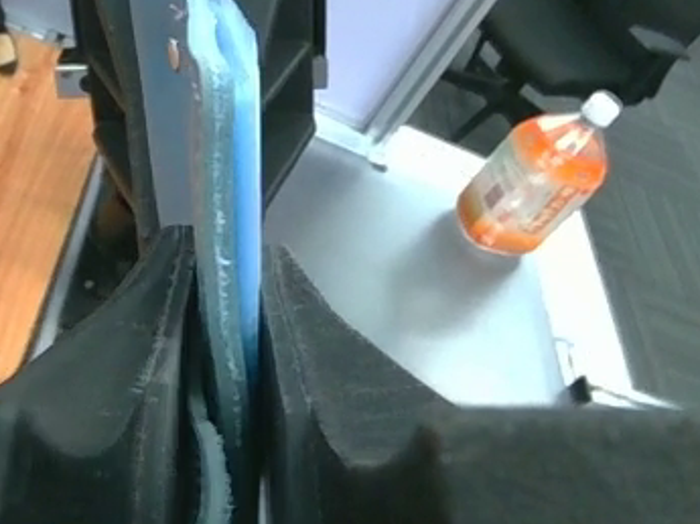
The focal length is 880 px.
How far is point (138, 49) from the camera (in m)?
0.190
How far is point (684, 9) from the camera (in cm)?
235.0
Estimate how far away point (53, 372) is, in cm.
8.7
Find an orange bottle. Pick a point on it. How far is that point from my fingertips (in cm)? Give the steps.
Where the fingertips would meet: at (228, 242), depth ~ 14.9 cm
Orange bottle: at (542, 173), depth ~ 88.4 cm
Ahead = object depth - fingertip depth = 88.4 - 14.9 = 73.5 cm
Right of the fingertips ~ 31.4 cm
Down from the fingertips ~ 2.2 cm
Straight-line distance = sqrt(ahead**2 + right**2 + down**2) = sqrt(73.5**2 + 31.4**2 + 2.2**2) = 80.0 cm
